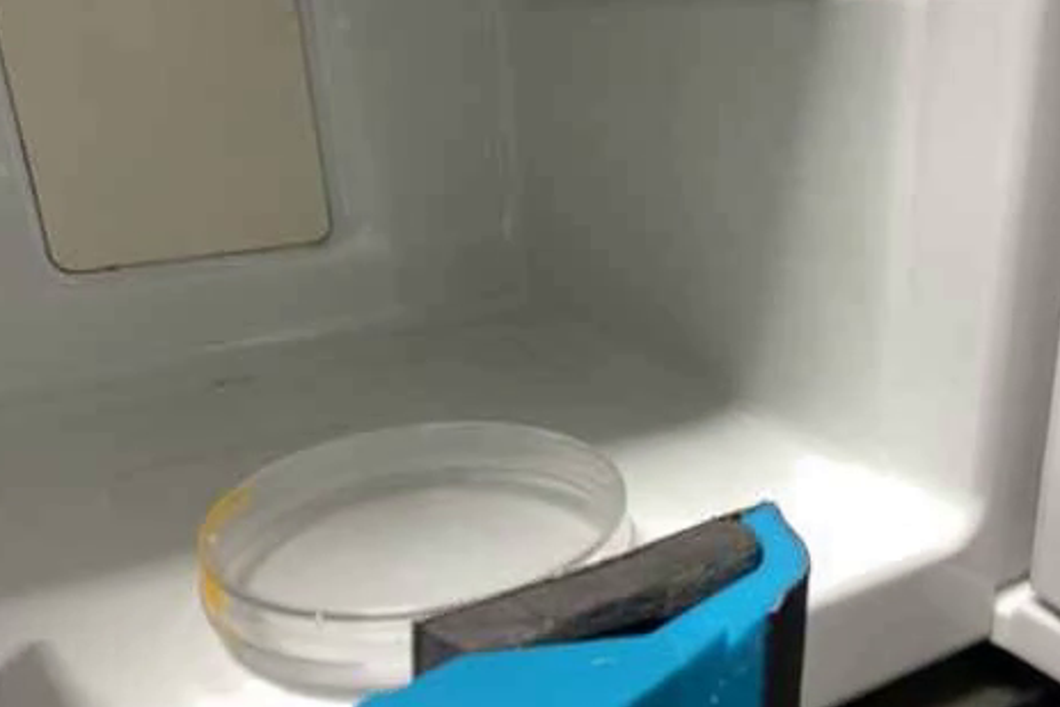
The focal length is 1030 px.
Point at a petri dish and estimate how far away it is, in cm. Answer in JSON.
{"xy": [362, 534], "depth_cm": 25.9}
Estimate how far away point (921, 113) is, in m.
0.240
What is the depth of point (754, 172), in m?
0.308
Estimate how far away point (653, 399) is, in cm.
35.7
